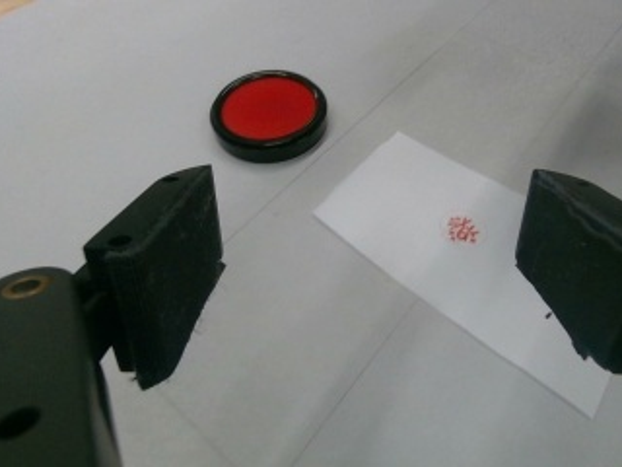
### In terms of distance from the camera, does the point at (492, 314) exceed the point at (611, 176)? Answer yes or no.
No.

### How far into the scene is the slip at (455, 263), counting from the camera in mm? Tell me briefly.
Roughly 194 millimeters.

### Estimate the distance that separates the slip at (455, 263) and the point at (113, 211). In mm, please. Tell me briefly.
Roughly 177 millimeters in a straight line.

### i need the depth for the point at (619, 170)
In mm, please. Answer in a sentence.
The point at (619, 170) sits about 218 millimeters away.

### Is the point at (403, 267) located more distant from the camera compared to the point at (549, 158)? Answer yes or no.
No.

